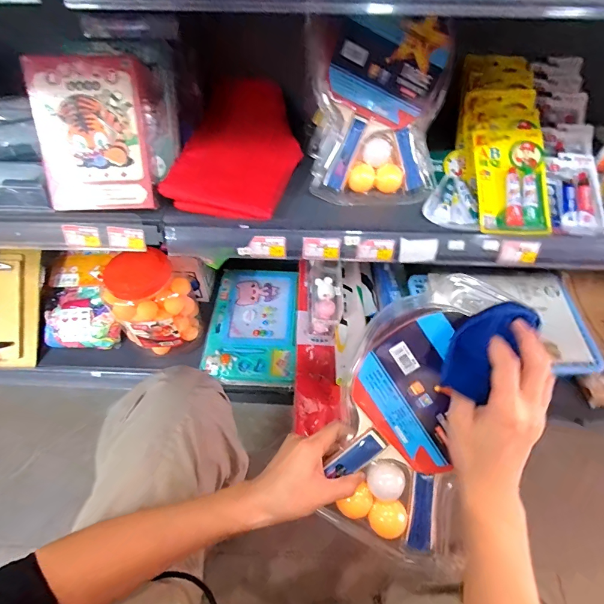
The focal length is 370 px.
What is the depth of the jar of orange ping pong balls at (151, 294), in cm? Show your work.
Edge pixels: (123, 252), (180, 345)
Actual size: about 22.3 cm
Size in the image = sqrt((180 - 123)^2 + (345 - 252)^2) = 109 px
Distance from the camera = focal length * actual size / size in the image = 370 * 22.3 / 109 = 75.7 cm
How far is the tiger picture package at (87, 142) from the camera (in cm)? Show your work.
Edge pixels: (87, 55), (87, 210)
Actual size: about 19.9 cm
Size in the image = 210 - 55 = 155 px
Distance from the camera = focal length * actual size / size in the image = 370 * 19.9 / 155 = 47.5 cm
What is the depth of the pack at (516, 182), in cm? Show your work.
Edge pixels: (506, 130), (516, 236)
Actual size: about 15.5 cm
Size in the image = sqrt((516 - 506)^2 + (236 - 130)^2) = 106 px
Distance from the camera = focal length * actual size / size in the image = 370 * 15.5 / 106 = 54.1 cm
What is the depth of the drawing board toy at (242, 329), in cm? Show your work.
Edge pixels: (248, 270), (248, 386)
Actual size: about 27.1 cm
Size in the image = 386 - 270 = 116 px
Distance from the camera = focal length * actual size / size in the image = 370 * 27.1 / 116 = 86.4 cm
